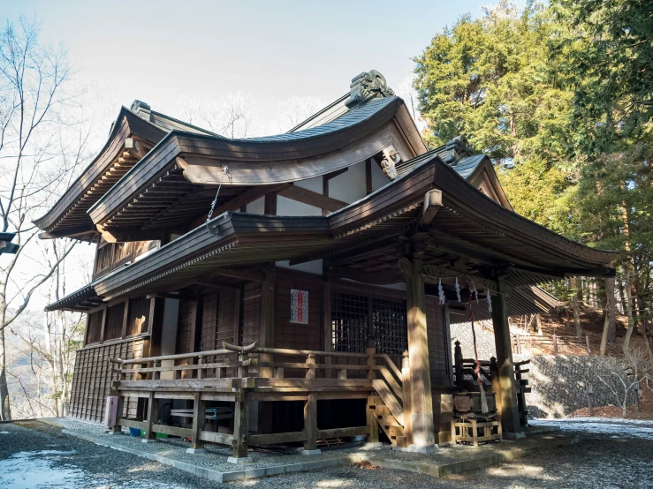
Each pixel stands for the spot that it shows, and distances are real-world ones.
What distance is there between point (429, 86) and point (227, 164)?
2365cm

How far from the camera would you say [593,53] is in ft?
28.9

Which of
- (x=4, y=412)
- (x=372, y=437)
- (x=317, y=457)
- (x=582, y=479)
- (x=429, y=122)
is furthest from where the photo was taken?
(x=429, y=122)

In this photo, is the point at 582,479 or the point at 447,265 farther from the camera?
the point at 447,265

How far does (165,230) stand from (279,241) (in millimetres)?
4215

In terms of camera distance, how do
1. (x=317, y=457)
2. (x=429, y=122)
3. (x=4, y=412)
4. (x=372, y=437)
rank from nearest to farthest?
(x=317, y=457) < (x=372, y=437) < (x=4, y=412) < (x=429, y=122)

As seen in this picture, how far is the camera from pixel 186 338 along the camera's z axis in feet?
31.7

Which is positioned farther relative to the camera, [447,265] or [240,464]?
[447,265]

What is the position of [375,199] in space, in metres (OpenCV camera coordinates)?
(0.62, -0.57, 5.80)

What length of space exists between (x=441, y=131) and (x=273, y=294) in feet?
69.3

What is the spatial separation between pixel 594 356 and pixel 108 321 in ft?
61.9

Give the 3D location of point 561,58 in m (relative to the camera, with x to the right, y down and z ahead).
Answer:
(11.02, -8.72, 21.59)

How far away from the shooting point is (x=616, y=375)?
18359 mm

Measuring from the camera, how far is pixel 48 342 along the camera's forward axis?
901 inches

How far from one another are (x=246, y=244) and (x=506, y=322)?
16.9 ft

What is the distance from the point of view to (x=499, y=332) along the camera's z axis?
8250 mm

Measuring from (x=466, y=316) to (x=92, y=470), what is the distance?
10.2 metres

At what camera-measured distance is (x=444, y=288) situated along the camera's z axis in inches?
405

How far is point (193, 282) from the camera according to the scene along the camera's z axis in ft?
27.8

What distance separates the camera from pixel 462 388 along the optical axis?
7.81 metres

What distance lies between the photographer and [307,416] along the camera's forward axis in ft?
20.6

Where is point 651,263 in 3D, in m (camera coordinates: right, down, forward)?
(14.71, 0.86, 20.83)

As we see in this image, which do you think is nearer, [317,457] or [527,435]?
[317,457]
